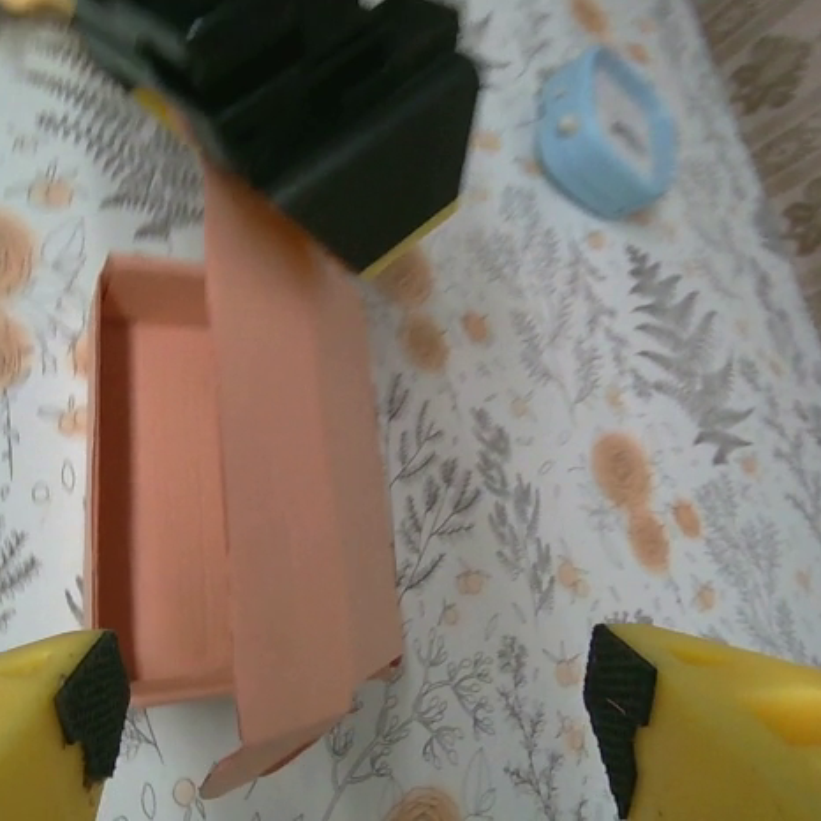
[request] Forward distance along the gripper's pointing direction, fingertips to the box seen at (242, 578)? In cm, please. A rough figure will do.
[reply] 4
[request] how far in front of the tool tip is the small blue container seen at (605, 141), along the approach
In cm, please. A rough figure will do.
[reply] 36
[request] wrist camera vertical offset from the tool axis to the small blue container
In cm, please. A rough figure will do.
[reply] 4 up
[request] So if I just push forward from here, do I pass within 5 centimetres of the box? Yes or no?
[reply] yes
